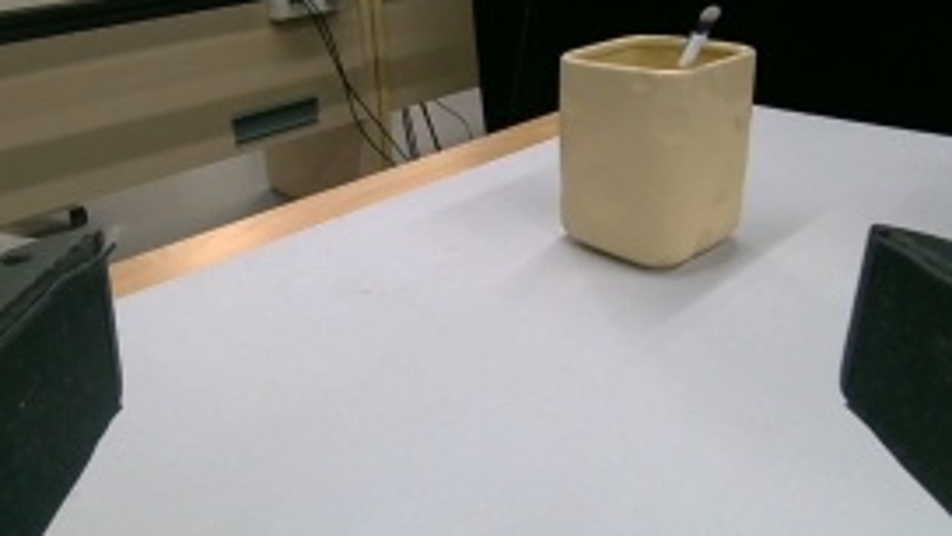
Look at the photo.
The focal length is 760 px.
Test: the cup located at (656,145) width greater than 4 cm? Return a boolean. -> true
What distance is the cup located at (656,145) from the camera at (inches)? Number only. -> 14.7
